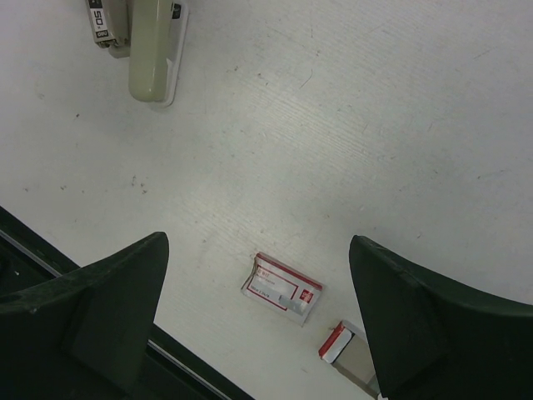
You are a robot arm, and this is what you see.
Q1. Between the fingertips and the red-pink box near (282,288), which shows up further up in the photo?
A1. The fingertips are further up in the photo.

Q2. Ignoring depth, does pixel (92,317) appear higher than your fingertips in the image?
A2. No.

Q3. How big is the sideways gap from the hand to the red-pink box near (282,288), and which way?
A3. That's 1.9 centimeters to the right.

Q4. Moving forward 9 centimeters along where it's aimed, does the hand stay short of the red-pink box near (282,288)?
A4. no

